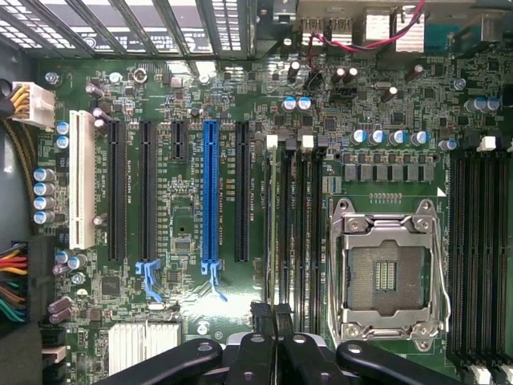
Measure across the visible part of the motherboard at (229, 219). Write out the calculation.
Real size ≈ 27.3 cm
Edge pixels: (41, 222), (457, 216)
Apparent size = √((457 - 41)² + (222 - 216)²) = 416 px
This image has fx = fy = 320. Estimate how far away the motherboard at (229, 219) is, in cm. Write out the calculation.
Depth = focal length × real size / apparent size = 320 × 27.3 / 416 = 21.0 cm
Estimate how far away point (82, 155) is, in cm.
19.5
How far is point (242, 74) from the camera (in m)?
0.209
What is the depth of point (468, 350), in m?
0.209
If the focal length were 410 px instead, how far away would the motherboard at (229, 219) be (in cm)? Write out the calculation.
Depth = focal length × real size / apparent size = 410 × 27.3 / 416 = 26.9 cm
